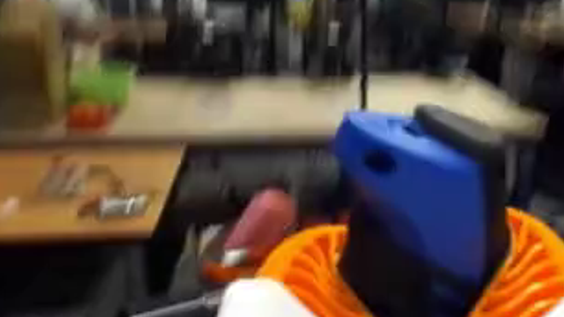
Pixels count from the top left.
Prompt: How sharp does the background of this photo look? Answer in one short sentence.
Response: The background is quite blurry.

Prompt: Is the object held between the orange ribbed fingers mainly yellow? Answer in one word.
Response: No

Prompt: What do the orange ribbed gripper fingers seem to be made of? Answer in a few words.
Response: Flexible plastic or rubber

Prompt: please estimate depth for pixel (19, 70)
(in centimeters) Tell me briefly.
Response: Roughly 205 centimeters.

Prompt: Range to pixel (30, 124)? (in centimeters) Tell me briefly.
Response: 204 centimeters or so.

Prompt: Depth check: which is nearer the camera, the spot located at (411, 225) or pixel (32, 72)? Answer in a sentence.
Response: The spot located at (411, 225) is closer to the camera.

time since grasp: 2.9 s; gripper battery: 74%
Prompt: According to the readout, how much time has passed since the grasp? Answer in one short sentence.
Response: It has been 2.9 s since the grasp.

